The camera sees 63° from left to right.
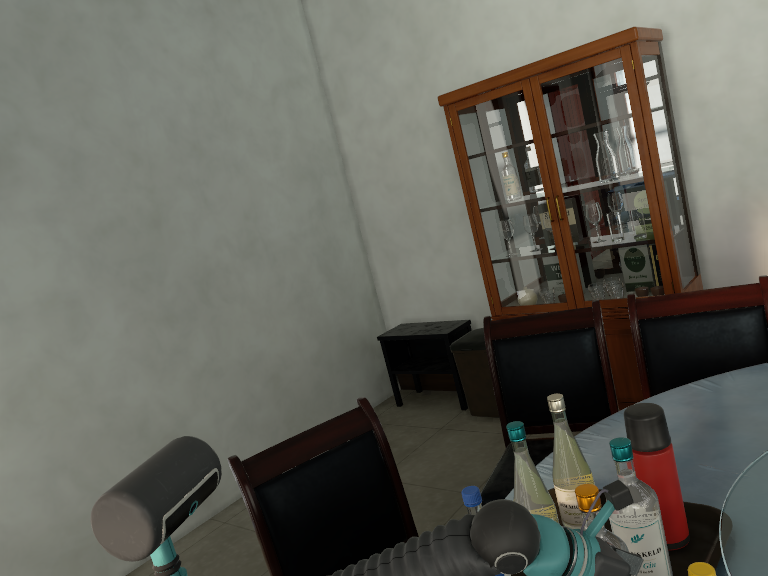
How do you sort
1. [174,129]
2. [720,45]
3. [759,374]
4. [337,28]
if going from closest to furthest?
1. [759,374]
2. [720,45]
3. [174,129]
4. [337,28]

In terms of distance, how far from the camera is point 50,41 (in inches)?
118.61

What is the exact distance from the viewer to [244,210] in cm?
379.3

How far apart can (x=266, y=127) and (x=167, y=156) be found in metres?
0.764

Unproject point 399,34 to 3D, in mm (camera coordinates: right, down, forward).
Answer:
(97, -1586, 3891)

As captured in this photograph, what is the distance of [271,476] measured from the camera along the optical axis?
5.459 feet

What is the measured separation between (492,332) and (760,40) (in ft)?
5.972

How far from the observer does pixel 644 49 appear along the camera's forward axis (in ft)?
9.165

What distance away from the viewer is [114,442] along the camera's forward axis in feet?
10.117

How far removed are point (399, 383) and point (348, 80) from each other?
2231mm

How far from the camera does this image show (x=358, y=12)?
4.034 metres

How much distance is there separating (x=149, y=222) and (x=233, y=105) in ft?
3.151

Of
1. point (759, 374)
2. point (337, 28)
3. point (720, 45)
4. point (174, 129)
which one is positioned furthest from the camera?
point (337, 28)

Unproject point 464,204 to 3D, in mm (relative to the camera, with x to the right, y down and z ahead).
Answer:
(511, -530, 3950)

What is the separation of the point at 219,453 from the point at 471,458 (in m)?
1.414

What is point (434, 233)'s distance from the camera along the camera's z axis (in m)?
4.158

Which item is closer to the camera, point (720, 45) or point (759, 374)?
point (759, 374)

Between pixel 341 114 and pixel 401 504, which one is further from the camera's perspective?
pixel 341 114

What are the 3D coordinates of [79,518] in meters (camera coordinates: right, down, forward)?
(-1.435, 1.086, 2.931)

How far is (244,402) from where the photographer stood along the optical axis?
3.678 m

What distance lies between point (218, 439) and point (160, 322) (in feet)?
2.461

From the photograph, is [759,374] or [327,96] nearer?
[759,374]

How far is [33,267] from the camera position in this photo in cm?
287.1
